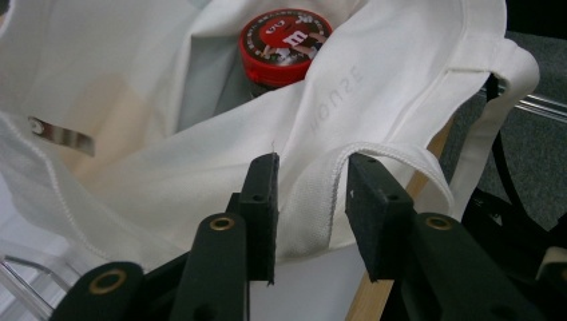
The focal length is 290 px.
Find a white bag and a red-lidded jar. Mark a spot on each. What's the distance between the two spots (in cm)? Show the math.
White bag: at (154, 90), depth ≈ 21.1 cm
Red-lidded jar: at (284, 36), depth ≈ 19.3 cm
Offset across the image ≈ 10.0 cm
Depth offset = 21.1 - 19.3 = 1.8 cm
Straight-line distance = sqrt(offset across the image^2 + depth offset^2) = sqrt(10.0^2 + 1.8^2) = 10.2 cm
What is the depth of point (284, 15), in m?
0.21
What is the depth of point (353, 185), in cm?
9.7
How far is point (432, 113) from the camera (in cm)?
15.2
